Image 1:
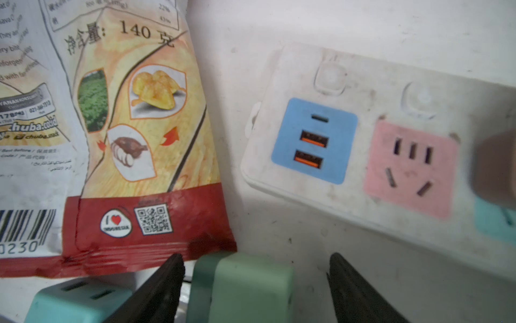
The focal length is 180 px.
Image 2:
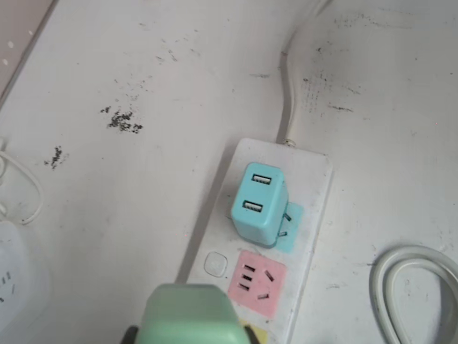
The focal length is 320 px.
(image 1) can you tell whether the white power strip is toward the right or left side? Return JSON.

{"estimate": "right"}

